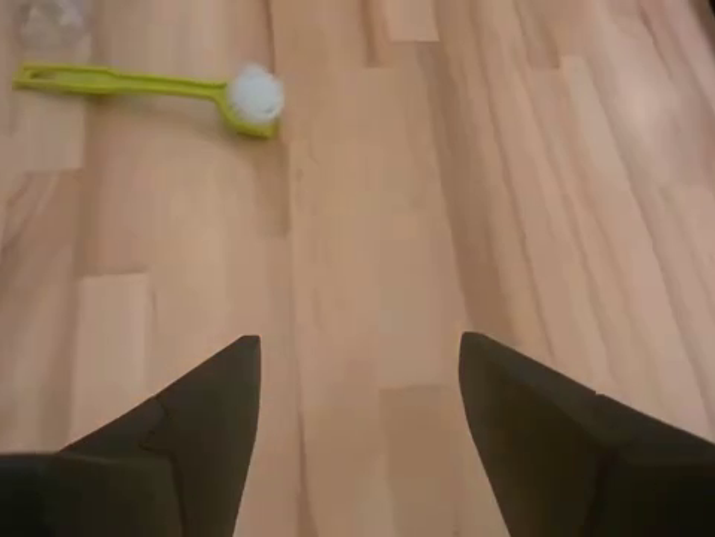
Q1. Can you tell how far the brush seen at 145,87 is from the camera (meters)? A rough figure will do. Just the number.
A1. 0.33

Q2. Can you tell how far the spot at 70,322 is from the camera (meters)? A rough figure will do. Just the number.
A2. 0.28

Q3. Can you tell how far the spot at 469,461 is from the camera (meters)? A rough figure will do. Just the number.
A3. 0.29

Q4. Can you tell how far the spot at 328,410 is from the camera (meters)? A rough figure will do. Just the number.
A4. 0.28

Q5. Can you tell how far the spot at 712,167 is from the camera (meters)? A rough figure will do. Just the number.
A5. 0.39

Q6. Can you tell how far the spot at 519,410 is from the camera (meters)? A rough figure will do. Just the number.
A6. 0.08

